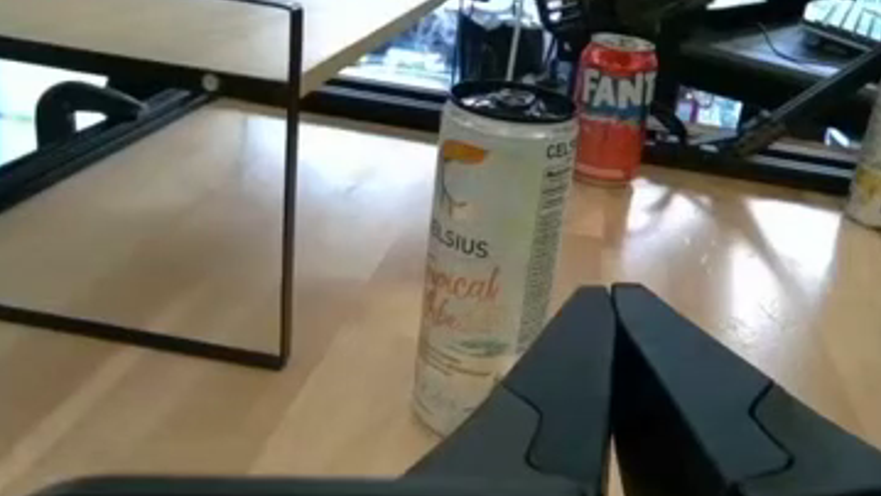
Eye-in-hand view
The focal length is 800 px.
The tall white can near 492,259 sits 214mm from the gripper's fingertips.
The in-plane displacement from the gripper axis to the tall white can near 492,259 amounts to 26mm to the left and 85mm down.
